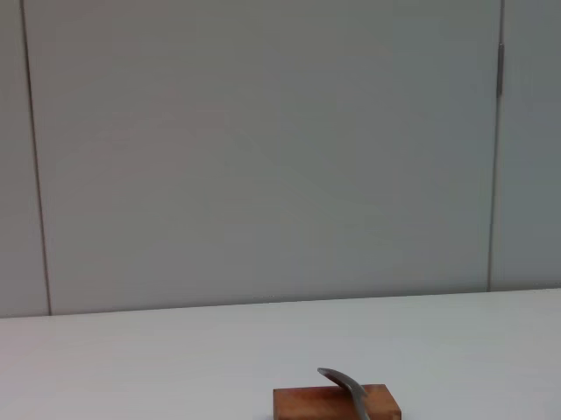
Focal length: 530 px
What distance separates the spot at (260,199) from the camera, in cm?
46.8 centimetres

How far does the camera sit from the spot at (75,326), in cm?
43.5 centimetres

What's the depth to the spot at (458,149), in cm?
48.5 centimetres

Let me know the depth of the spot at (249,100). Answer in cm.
45.1 centimetres

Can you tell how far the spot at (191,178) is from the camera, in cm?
45.7 centimetres

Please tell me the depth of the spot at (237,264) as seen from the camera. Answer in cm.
47.6 centimetres

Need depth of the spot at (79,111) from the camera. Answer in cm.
43.4 centimetres

